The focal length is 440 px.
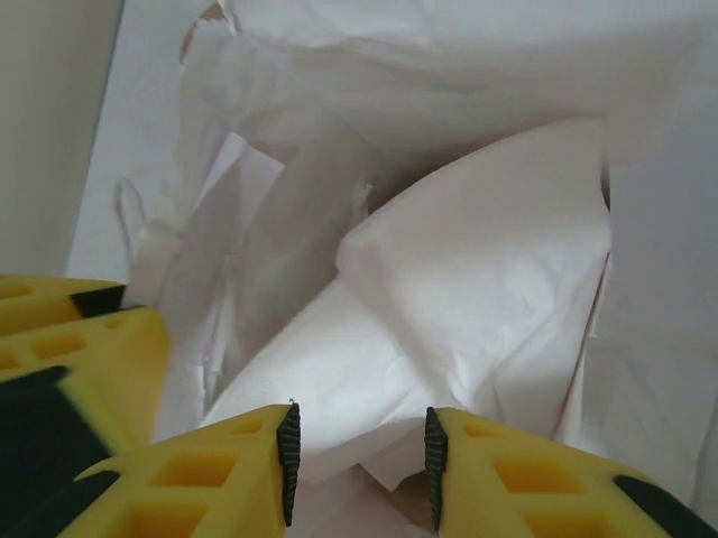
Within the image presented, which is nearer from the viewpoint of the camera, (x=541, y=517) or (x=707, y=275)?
(x=541, y=517)

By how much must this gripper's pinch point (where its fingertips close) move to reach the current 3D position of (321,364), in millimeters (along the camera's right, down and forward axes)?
(-15, 3, 74)

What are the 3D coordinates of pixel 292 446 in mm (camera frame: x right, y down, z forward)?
(-13, 35, 87)

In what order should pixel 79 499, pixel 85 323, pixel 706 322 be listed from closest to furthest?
pixel 79 499, pixel 85 323, pixel 706 322

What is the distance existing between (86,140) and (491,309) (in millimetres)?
662

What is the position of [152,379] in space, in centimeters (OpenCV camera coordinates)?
(-5.5, 3.0, 11.7)

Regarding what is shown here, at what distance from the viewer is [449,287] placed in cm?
17.9

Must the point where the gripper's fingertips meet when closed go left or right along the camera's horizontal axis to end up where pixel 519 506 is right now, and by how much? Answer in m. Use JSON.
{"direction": "right", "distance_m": 0.020}

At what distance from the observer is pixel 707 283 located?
27.2 centimetres

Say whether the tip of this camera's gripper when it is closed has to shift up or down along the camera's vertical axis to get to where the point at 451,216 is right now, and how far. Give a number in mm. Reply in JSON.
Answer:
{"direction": "up", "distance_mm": 54}

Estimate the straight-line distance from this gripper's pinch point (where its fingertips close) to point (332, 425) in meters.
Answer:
0.09

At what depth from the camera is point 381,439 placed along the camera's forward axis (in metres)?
0.19

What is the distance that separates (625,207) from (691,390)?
0.401 ft

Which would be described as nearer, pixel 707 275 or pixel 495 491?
pixel 495 491

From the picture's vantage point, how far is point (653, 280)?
0.28m

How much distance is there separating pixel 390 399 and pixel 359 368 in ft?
0.07

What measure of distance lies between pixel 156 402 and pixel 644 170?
0.32 m

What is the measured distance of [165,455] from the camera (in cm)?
6.9

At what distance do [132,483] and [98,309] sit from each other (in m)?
0.08

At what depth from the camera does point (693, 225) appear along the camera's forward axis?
10.98 inches

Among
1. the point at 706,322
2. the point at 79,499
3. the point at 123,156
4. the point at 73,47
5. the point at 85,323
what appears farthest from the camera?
the point at 73,47

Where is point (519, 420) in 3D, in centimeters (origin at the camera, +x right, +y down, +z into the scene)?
(8.4, 7.9, 22.7)

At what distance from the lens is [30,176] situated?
57.8 cm

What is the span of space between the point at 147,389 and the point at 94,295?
3.5 centimetres

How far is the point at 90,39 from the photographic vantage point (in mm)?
621

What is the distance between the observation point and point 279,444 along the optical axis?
0.07 meters

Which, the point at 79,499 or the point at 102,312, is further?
the point at 102,312
